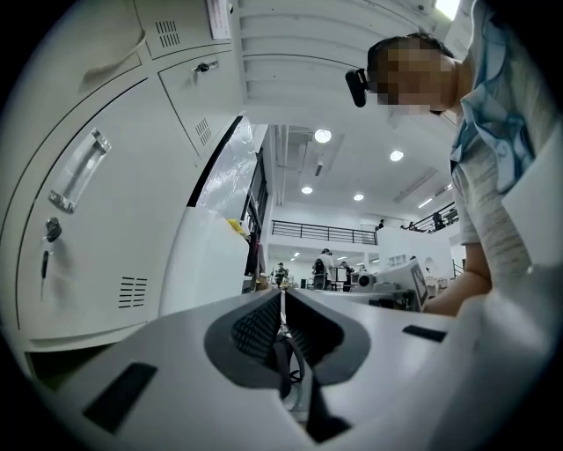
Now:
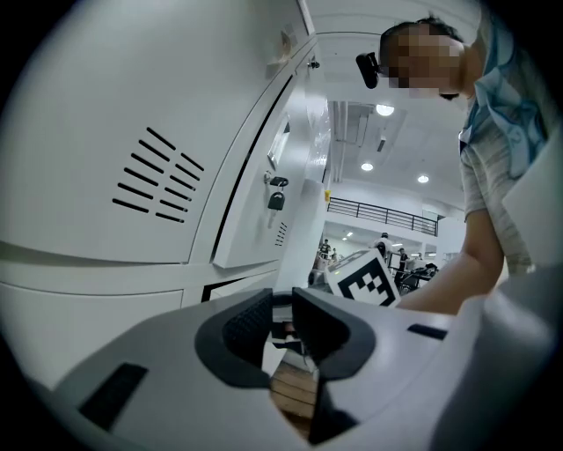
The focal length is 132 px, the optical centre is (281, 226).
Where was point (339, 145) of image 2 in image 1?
[281, 171]
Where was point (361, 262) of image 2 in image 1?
moved
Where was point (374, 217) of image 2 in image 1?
[316, 235]
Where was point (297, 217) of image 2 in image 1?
[184, 259]
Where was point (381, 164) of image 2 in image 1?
[320, 186]
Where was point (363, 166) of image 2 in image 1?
[303, 190]
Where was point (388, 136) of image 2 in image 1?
[325, 161]
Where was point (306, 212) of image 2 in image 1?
[193, 252]
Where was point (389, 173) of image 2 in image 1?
[328, 194]
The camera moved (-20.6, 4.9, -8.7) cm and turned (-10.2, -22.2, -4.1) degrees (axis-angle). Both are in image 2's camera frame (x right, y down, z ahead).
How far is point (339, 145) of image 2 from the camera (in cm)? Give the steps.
Same point in image 1: (281, 171)
Lens distortion: too large to triangulate
Depth ≈ 434.3 cm
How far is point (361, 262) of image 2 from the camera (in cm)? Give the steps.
Same point in image 1: it moved, so can't triangulate
Depth ≈ 11.2 cm
